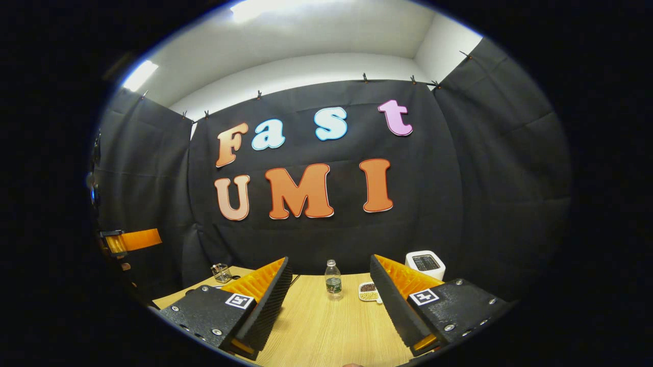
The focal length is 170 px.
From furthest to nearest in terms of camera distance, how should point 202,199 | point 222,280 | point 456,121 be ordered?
1. point 202,199
2. point 456,121
3. point 222,280

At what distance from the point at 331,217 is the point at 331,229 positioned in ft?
0.218

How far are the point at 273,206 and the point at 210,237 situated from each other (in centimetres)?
57.0

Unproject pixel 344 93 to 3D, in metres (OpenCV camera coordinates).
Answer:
(0.104, -0.665, 0.859)

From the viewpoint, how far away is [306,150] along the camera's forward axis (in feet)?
2.775

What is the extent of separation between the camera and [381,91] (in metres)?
0.846

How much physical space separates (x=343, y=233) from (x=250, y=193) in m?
0.568

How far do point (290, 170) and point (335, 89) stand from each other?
65.8 centimetres

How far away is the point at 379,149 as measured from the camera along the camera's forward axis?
0.808 meters

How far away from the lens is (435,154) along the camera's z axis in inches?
30.17

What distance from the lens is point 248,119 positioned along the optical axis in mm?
896

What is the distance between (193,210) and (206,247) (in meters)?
0.309

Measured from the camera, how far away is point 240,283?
0.274 ft

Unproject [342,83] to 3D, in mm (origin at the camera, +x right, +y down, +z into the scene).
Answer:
(96, -774, 869)

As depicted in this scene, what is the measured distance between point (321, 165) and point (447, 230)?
82.2 cm

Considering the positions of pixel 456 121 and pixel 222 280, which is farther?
pixel 456 121

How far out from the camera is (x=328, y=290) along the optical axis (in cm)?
48.4

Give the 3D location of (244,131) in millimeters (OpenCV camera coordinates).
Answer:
(-528, -403, 881)

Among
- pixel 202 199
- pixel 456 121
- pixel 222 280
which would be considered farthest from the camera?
pixel 202 199

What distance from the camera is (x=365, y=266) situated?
30.26 inches

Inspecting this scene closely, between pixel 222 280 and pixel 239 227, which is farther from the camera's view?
pixel 239 227

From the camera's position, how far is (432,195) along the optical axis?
0.751m
